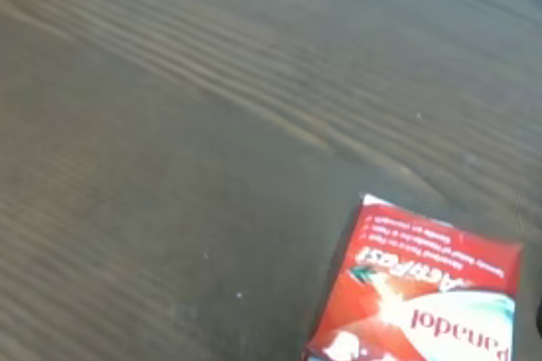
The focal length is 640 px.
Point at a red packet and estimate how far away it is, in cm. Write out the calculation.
Pixel: (410, 348)
Endpoints: (329, 298), (510, 358)
Apparent span = √((510 - 329)² + (358 - 298)²) = 191 px
True span ≈ 6.7 cm
Distance = focal length × true span / apparent span = 640 × 6.7 / 191 = 22.5 cm
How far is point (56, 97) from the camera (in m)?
0.33
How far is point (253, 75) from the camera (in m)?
0.36
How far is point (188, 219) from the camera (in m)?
0.29
